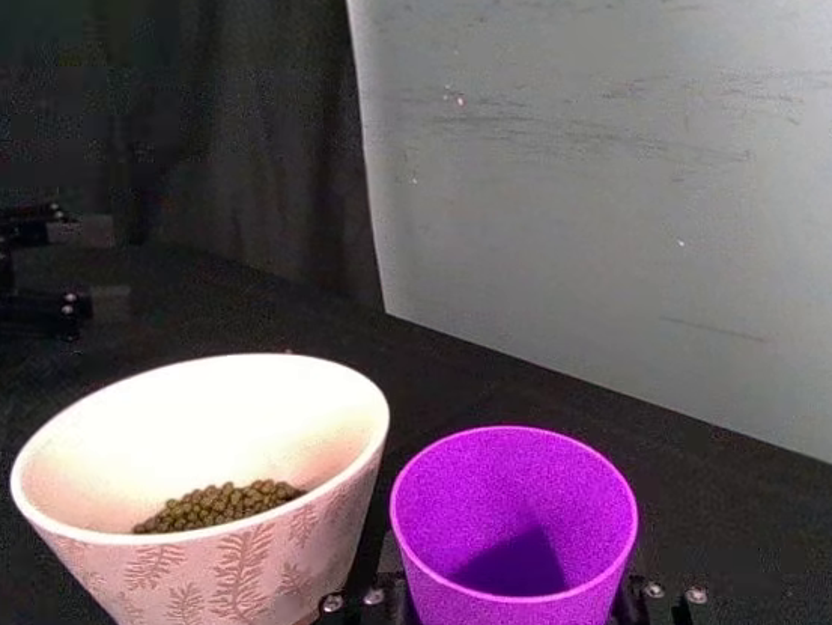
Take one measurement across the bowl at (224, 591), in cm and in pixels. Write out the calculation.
Physical size ≈ 13.0 cm
Edges: (92, 595), (357, 373)
Apparent size = sqrt((357 - 92)^2 + (595 - 373)^2) = 346 px
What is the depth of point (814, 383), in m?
0.62
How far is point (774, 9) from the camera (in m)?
0.55
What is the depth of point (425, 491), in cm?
15.3
